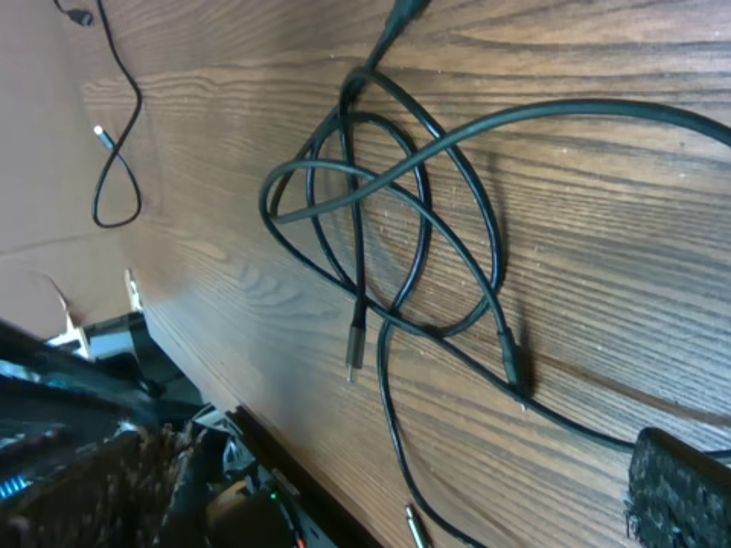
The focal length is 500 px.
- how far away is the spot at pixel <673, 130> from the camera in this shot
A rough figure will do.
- 0.14m from the camera.
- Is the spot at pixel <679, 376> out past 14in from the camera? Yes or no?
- no
